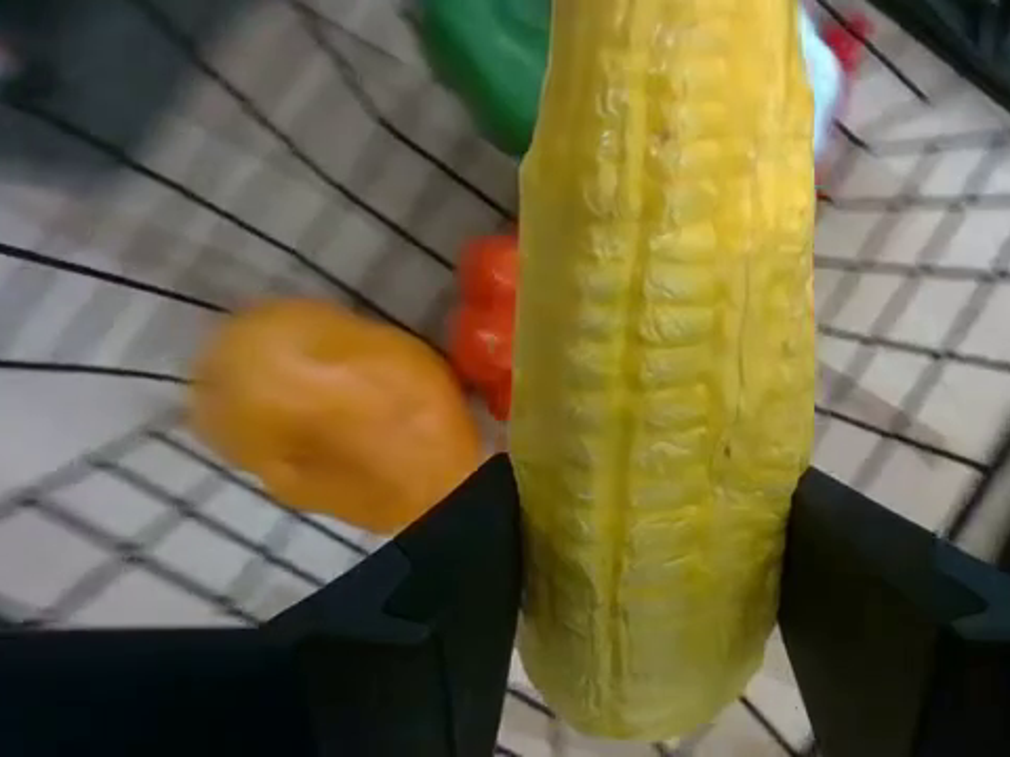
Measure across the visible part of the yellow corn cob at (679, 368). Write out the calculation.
Real size ≈ 3.8 cm
Endpoints: (515, 356), (813, 378)
Size in pixels = √((813 - 515)² + (378 - 356)²) = 299 px
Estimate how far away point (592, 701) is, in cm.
8.8
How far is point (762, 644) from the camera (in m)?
0.093
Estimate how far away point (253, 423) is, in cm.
19.9
